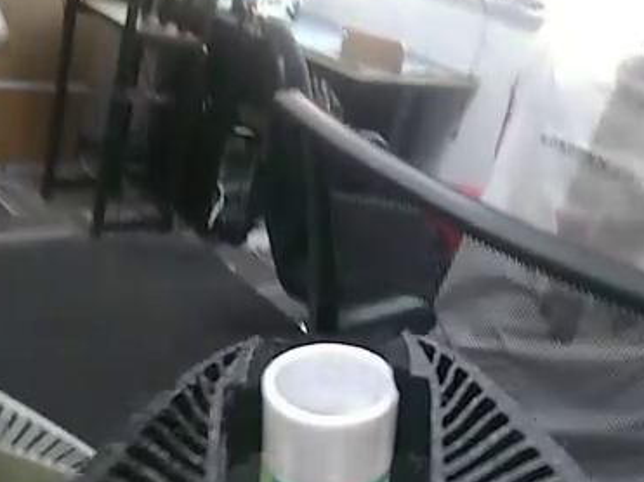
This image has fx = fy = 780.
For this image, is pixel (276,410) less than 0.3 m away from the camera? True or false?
True.
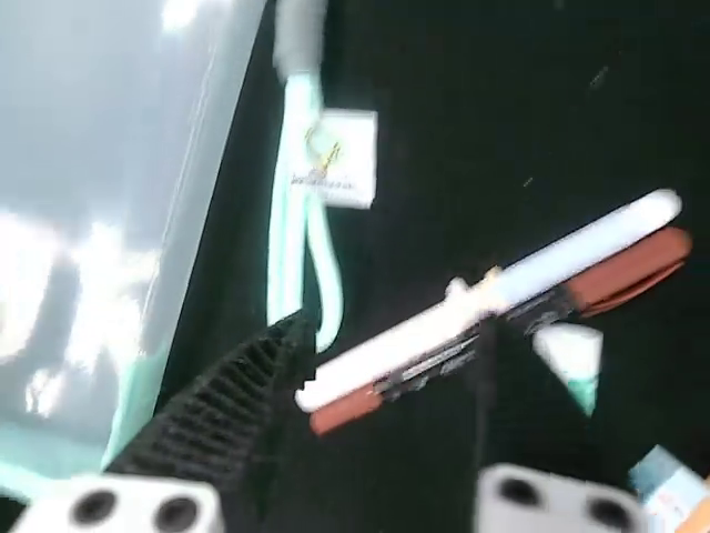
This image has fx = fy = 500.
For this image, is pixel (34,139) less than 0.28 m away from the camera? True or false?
True.
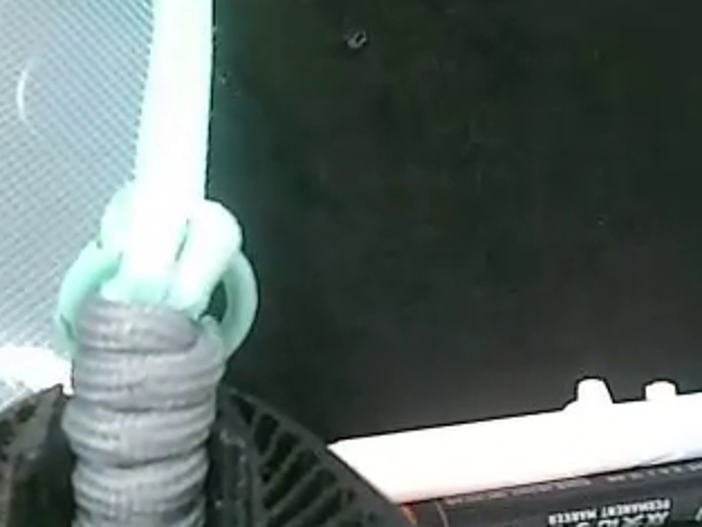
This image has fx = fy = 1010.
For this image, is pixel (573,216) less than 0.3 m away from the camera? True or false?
True.
